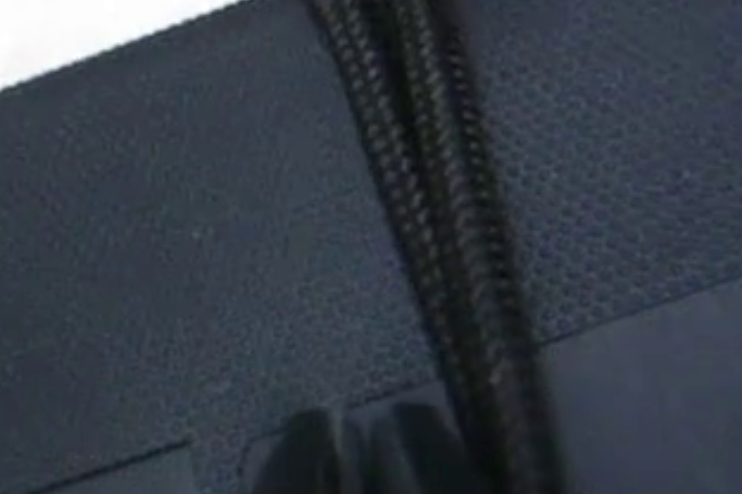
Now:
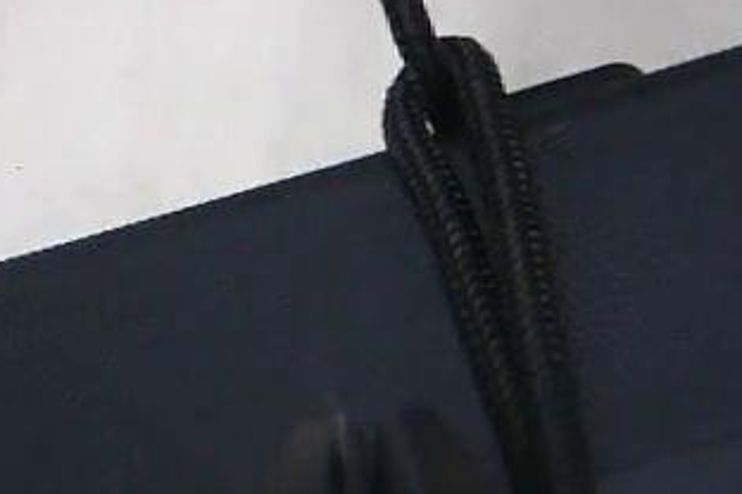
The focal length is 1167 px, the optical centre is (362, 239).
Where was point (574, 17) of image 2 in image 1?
out of view
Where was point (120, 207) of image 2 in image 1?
out of view
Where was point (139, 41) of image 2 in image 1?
out of view
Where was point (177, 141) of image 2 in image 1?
out of view
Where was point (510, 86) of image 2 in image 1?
out of view
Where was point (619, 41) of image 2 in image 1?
out of view
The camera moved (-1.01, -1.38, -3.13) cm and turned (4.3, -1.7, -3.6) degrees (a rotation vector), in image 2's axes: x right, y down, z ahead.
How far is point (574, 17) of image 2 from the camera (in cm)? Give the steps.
Match in image 1: out of view, so can't triangulate
Depth: about 26.5 cm
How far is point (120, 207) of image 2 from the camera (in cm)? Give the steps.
Match in image 1: out of view, so can't triangulate
Depth: about 27.7 cm
